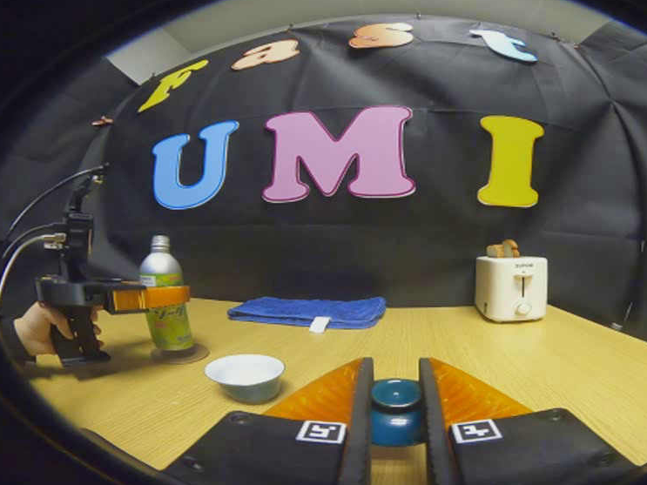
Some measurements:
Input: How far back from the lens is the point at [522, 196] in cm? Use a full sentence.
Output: The distance between the lens and the point at [522, 196] is 50.5 centimeters.
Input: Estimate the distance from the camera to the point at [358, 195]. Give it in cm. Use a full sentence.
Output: Measured from the camera, the point at [358, 195] is 61.5 centimeters away.
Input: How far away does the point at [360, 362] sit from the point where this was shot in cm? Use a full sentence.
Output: In camera coordinates, the point at [360, 362] has a depth of 13.2 centimeters.
